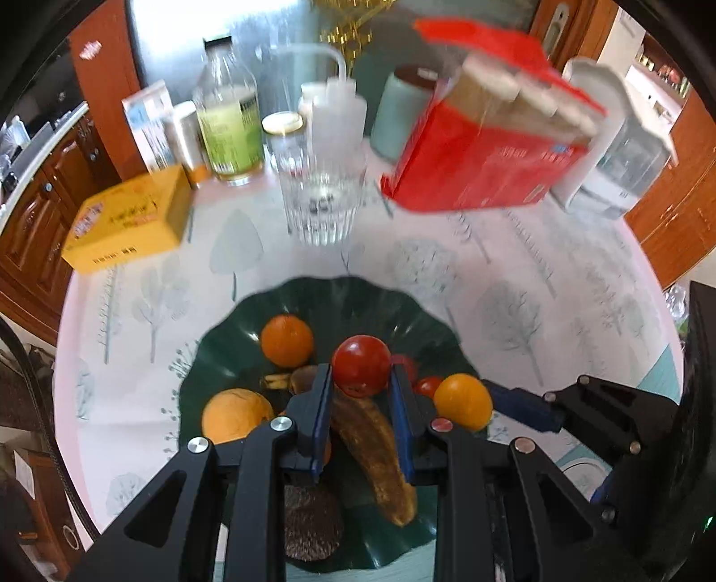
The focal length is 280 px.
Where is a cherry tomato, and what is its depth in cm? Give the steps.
Position in the image: (361, 360)
Edges: (360, 335), (360, 397)
Size in pixels = 397 − 335 = 62 px
True size ≈ 2.7 cm
Depth = focal length × true size ÷ size in pixels = 280 × 2.7 ÷ 62 = 12.2 cm
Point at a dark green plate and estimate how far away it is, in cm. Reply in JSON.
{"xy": [341, 308], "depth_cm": 23.1}
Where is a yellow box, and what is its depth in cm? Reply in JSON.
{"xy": [135, 219], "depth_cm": 21.6}
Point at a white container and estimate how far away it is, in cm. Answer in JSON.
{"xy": [339, 112], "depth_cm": 24.4}
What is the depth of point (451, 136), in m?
0.201
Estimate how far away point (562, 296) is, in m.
0.291
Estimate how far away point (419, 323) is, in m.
0.229
